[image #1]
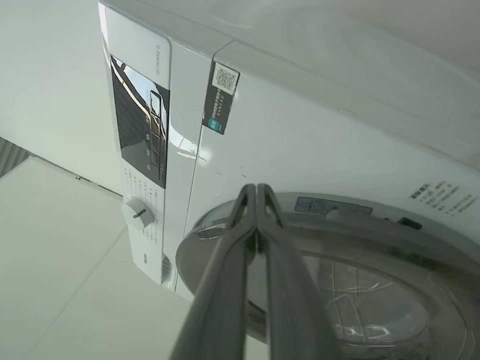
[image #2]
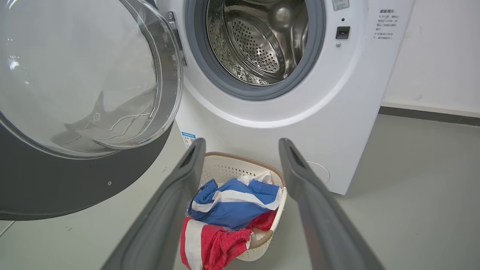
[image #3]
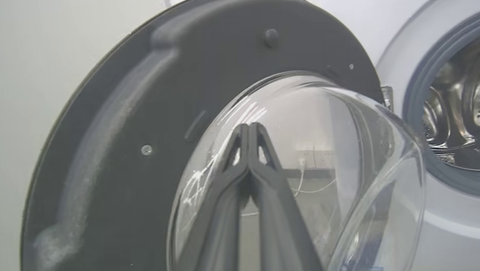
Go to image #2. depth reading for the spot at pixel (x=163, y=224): 6.4 cm
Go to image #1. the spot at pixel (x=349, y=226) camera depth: 22.2 cm
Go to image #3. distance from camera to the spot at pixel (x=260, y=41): 22.9 cm
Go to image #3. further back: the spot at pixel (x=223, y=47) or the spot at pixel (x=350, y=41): The spot at pixel (x=350, y=41)
